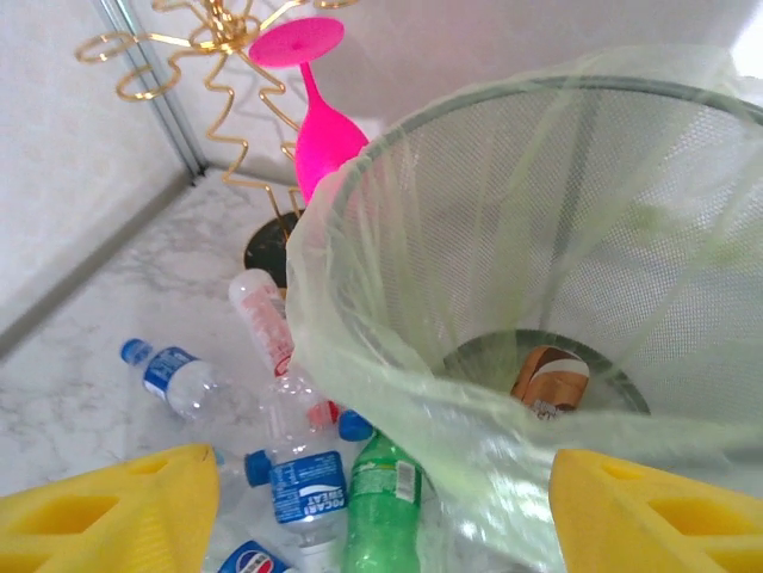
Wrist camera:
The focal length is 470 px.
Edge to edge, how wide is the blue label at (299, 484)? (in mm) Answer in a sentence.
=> The physical width of the blue label at (299, 484) comes out to 61 mm.
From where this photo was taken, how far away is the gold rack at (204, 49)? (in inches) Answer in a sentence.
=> Seen from the camera, the gold rack at (204, 49) lies at a depth of 16.1 in.
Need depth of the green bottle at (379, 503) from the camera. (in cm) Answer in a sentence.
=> Relative to the camera, the green bottle at (379, 503) sits at a depth of 37.0 cm.
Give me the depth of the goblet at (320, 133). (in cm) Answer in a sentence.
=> The goblet at (320, 133) lies at roughly 40.1 cm from the camera.
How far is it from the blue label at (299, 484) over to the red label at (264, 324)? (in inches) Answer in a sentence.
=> The blue label at (299, 484) and the red label at (264, 324) sit about 7.3 in from each other.
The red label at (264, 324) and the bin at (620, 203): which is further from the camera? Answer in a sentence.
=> Depth comparison of the red label at (264, 324) and the bin at (620, 203): the farther is the red label.
